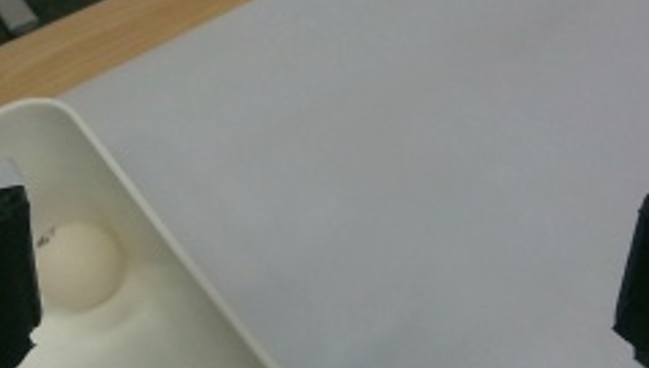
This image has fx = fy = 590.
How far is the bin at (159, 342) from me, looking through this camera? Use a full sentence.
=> Looking through the camera, the bin at (159, 342) is about 0.267 m away.
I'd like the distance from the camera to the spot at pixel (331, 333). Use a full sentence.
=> The camera is separated from the spot at pixel (331, 333) by 0.277 m.
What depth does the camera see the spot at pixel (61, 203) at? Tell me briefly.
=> The spot at pixel (61, 203) sits 0.265 m from the camera.
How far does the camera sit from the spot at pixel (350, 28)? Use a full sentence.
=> The photo places the spot at pixel (350, 28) at a depth of 0.412 m.
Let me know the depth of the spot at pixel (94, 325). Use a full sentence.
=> The photo places the spot at pixel (94, 325) at a depth of 0.271 m.
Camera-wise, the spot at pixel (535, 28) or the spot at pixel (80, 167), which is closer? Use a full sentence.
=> For the spot at pixel (535, 28) versus the spot at pixel (80, 167), closer to the camera is the spot at pixel (80, 167).
